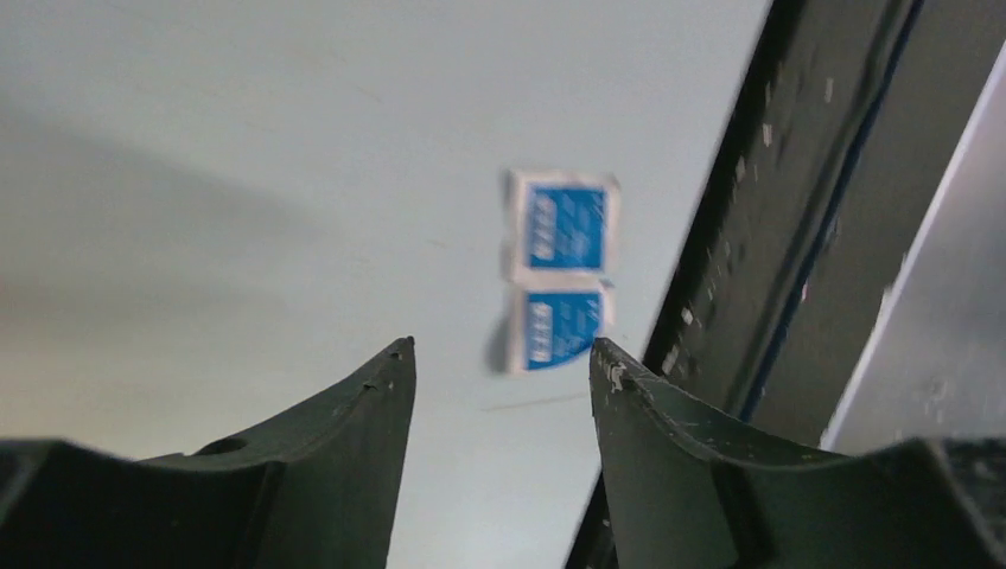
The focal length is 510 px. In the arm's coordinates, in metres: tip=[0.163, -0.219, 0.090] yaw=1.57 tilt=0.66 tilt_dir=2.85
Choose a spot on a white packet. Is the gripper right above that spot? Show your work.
White packet: pixel (564, 202)
Spot straight below the gripper: (461, 281)
Gap right in the image ≈ 0.048 m
Gap up in the image ≈ 0.035 m
Image right, in the arm's axes = (cos(yaw), sin(yaw)) = (cos(1.57), sin(1.57)) = (0.001, 1.000)
Image up, in the arm's axes = (-sin(yaw), cos(yaw)) = (-1.000, 0.001)
Move = gap right · image right + gap up · image up = 0.048 · (0.001, 1.000) + 0.035 · (-1.000, 0.001) = (-0.035, 0.048) m
Goal = tip + move = (0.163, -0.219) + (-0.035, 0.048) = (0.128, -0.171) m
Length of the move = √((-0.035)² + 0.048²) = 0.059 m
Lined up (within 0.02 m)? 0.059 ≥ 0.02, so no
